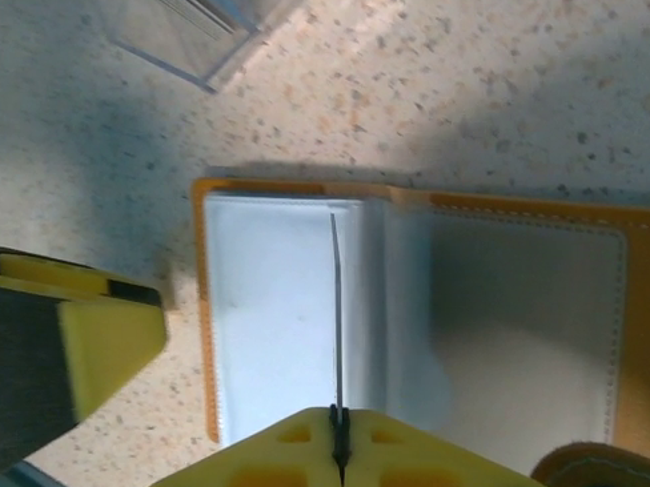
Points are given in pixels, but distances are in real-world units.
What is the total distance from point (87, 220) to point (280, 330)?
0.146m

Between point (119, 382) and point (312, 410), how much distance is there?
0.096 meters

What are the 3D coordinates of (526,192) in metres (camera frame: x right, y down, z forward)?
(0.048, -0.012, 0.124)

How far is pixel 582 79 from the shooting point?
112mm

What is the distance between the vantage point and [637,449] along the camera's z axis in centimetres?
11.5

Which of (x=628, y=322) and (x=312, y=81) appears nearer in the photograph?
(x=628, y=322)

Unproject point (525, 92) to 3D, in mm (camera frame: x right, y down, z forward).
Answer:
(47, -35, 120)

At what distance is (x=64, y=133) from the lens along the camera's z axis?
25.7 centimetres

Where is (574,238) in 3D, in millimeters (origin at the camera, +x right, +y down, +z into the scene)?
(57, -1, 117)

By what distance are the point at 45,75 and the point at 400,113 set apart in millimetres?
202

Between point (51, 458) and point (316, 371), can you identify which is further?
point (51, 458)

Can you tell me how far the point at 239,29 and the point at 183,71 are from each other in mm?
35

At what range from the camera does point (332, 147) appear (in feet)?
0.515

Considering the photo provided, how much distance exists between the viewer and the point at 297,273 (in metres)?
0.152

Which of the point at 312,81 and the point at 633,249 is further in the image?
the point at 312,81

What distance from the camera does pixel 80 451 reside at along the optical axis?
0.307m

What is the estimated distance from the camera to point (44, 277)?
198 mm

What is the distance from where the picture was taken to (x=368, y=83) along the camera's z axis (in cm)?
14.6

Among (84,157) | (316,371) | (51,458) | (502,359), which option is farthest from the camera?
(51,458)

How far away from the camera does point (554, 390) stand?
12.6 centimetres

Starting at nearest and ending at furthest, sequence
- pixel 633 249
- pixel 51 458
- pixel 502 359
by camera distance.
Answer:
pixel 633 249
pixel 502 359
pixel 51 458

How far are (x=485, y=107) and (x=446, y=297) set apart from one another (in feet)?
0.163

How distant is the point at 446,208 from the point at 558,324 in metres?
0.039
